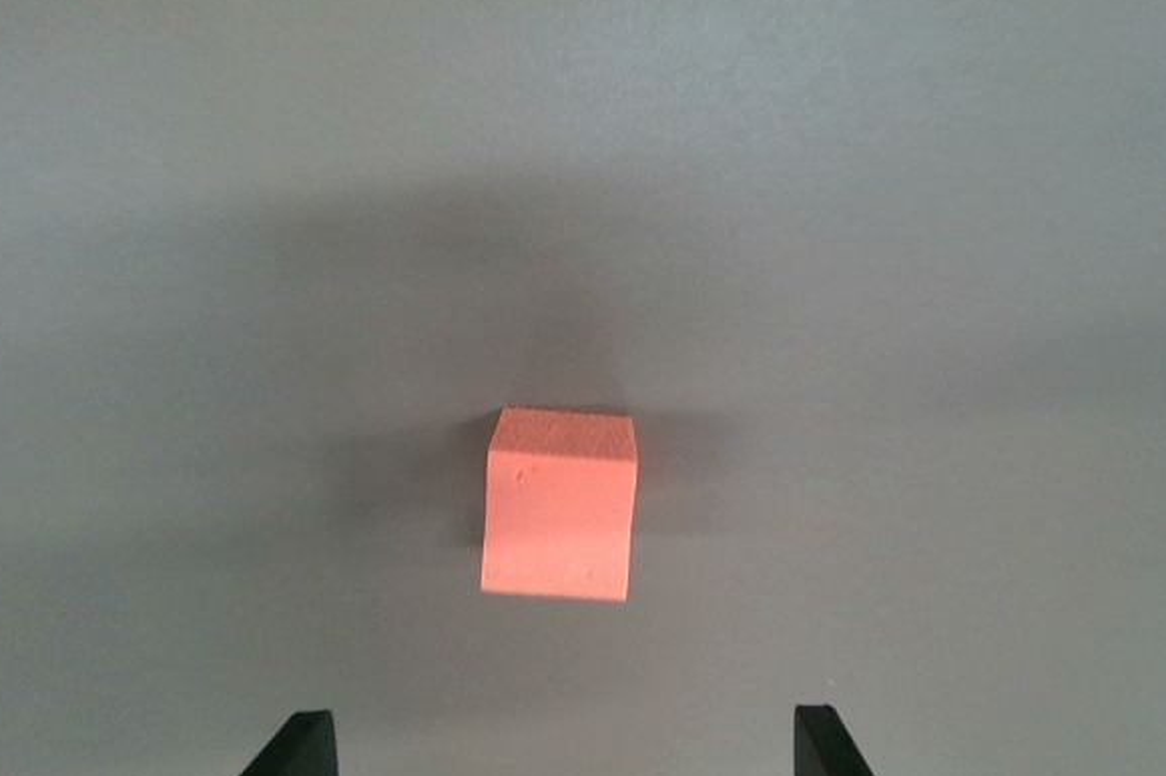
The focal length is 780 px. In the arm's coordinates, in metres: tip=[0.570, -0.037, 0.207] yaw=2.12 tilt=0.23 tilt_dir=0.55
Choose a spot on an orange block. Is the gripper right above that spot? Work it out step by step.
Orange block: pixel (560, 466)
Where the gripper would land: (586, 441)
Error right in the image ≈ -0.010 m
Error up in the image ≈ -0.005 m
Image right, in the arm's axes = (cos(yaw), sin(yaw)) = (cos(2.12), sin(2.12)) = (-0.522, 0.853)
Image up, in the arm's axes = (-sin(yaw), cos(yaw)) = (-0.853, -0.522)
Move = error right × image right + error up × image up = -0.010 × (-0.522, 0.853) + (-0.005) × (-0.853, -0.522) = (0.009, -0.006) m
Goal = tip + move = (0.570, -0.037) + (0.009, -0.006) = (0.579, -0.043) m
Length of the move = √(0.009² + (-0.006)²) = 0.011 m
Lined up (within 0.02 m)? 0.011 < 0.02, so yes
